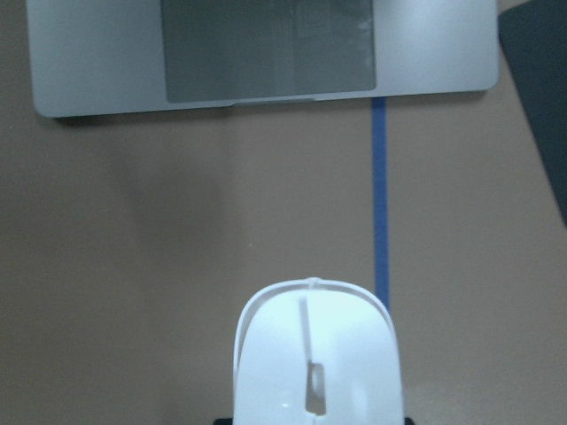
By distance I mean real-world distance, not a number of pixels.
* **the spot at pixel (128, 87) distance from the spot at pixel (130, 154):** 4.4 centimeters
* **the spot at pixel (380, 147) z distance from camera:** 28.4 centimeters
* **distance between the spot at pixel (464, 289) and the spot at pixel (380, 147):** 11.7 centimeters
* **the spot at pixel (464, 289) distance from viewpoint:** 29.2 centimeters
